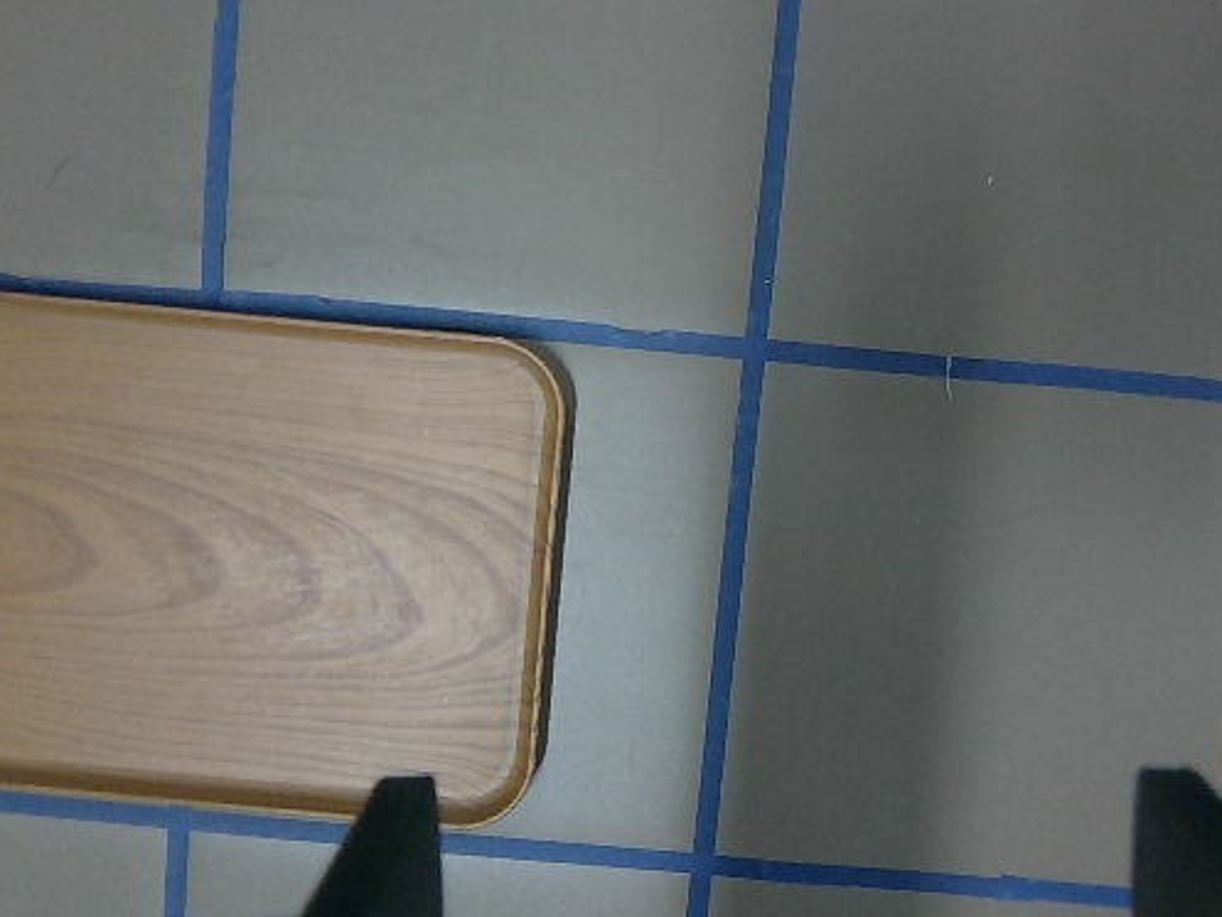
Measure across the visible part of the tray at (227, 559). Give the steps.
Actual span ≈ 22.3 cm
Opposite edges: (195, 800), (238, 315)
Apparent span = √((238 - 195)² + (800 - 315)²) = 487 px
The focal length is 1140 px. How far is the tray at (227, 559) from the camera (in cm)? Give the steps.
Distance from the camera = focal length · actual span / apparent span = 1140 · 22.3 / 487 = 52.2 cm
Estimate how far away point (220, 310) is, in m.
0.506
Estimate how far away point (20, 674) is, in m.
0.515
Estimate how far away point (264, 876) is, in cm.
52.5
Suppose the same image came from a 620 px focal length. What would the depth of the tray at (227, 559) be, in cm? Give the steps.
Distance from the camera = focal length · actual span / apparent span = 620 · 22.3 / 487 = 28.4 cm
